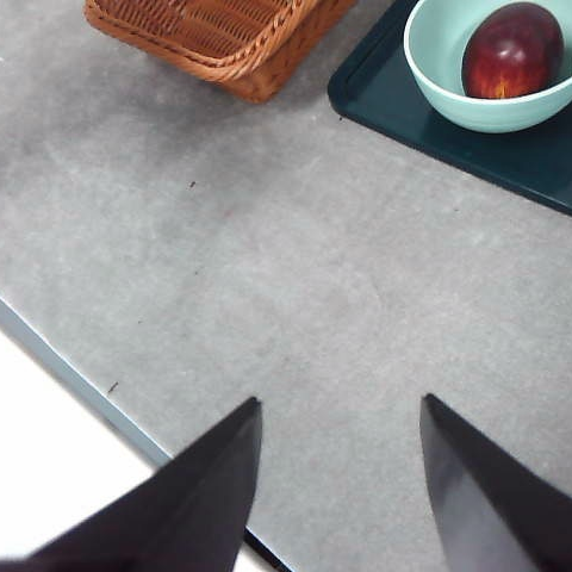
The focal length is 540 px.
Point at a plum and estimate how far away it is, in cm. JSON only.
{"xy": [513, 50], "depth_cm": 31.5}
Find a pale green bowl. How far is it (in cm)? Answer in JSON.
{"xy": [508, 110], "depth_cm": 30.3}
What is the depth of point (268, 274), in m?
0.357
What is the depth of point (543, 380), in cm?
28.9
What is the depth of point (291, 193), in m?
0.381
